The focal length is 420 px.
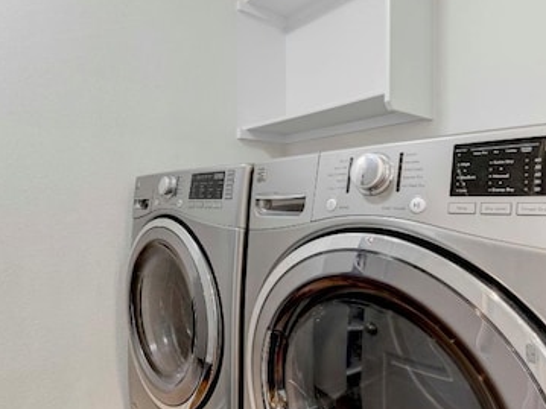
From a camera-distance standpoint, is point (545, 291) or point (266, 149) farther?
point (266, 149)

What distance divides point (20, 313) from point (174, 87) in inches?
37.1

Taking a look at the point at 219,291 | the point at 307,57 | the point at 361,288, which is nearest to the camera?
the point at 361,288

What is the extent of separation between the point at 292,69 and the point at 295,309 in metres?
1.36

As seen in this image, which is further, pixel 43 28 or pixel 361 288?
pixel 43 28

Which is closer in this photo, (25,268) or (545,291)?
(545,291)

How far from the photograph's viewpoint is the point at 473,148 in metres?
0.58

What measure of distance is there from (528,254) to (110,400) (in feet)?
4.50

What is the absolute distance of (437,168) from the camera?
611 millimetres

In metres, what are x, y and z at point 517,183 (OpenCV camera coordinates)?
(0.30, -0.03, 0.54)

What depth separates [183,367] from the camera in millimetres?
1110

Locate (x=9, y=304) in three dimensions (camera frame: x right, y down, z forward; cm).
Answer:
(-80, 30, 119)

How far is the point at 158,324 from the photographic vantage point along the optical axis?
128 centimetres

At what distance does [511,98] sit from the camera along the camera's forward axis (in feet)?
4.07

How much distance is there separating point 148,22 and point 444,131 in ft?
3.61

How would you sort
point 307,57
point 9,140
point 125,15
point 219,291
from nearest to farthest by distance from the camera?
1. point 219,291
2. point 9,140
3. point 125,15
4. point 307,57

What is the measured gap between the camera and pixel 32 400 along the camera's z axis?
1234 millimetres

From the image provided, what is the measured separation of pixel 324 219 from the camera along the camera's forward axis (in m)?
0.73

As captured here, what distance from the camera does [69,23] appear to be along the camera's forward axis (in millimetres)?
1325

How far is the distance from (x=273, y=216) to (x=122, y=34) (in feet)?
3.35

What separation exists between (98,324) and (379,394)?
0.99 metres

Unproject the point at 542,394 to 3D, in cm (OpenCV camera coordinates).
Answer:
(30, 22, 50)

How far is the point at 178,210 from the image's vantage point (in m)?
1.11
